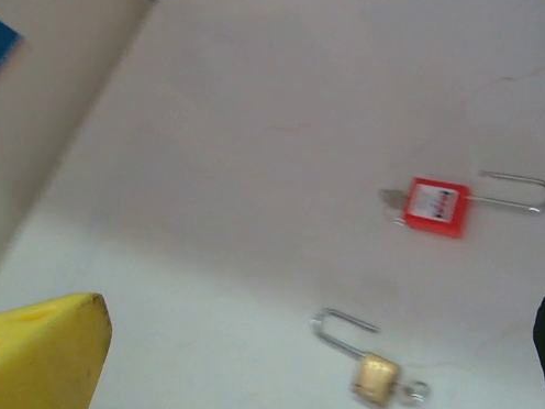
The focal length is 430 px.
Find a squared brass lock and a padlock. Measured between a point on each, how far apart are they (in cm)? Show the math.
Squared brass lock: at (377, 374), depth ≈ 30.6 cm
Padlock: at (435, 206), depth ≈ 33.6 cm
Offset in the image plane ≈ 12.7 cm
Depth offset = 33.6 - 30.6 = 3.0 cm
Straight-line distance = √(offset in the image plane² + depth offset²) = √(12.7² + 3.0²) = 13.0 cm
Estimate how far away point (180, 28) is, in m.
0.719
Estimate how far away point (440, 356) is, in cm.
30.2
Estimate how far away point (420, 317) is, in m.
0.321
